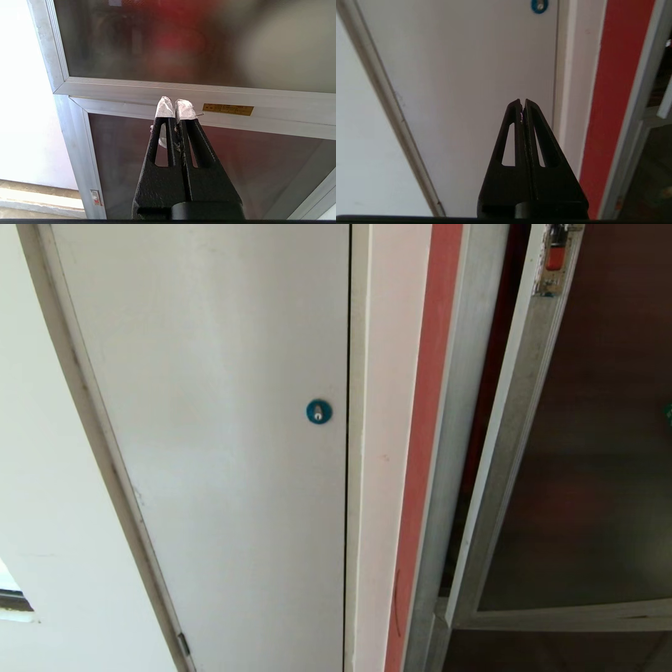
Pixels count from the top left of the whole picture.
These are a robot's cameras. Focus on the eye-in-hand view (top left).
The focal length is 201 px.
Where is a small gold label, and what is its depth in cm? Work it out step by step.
Pixel: (227, 109)
Opposite edges: (202, 107), (252, 111)
Span in the image = sqrt((252 - 202)^2 + (111 - 107)^2) = 50 px
Real span ≈ 9.0 cm
Depth = focal length * real span / span in the image = 201 * 9.0 / 50 = 36.2 cm
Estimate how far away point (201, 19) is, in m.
0.299
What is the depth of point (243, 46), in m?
0.315
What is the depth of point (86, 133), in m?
0.447
